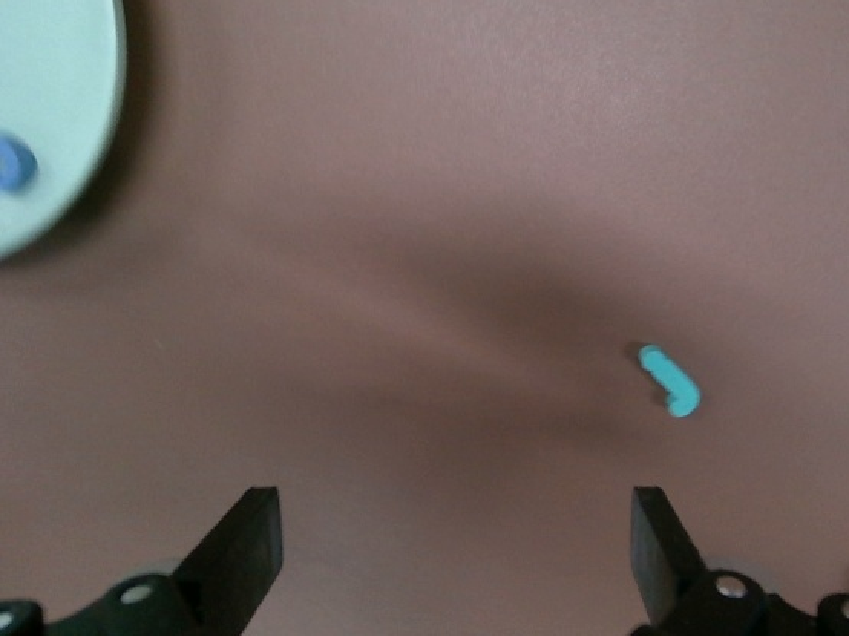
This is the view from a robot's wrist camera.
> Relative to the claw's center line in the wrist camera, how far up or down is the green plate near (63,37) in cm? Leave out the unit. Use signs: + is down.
-15.1
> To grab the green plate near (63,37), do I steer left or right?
left
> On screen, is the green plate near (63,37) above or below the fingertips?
above
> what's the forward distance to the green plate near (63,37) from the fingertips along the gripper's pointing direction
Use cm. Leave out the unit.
8.7
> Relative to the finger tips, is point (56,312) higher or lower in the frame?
higher
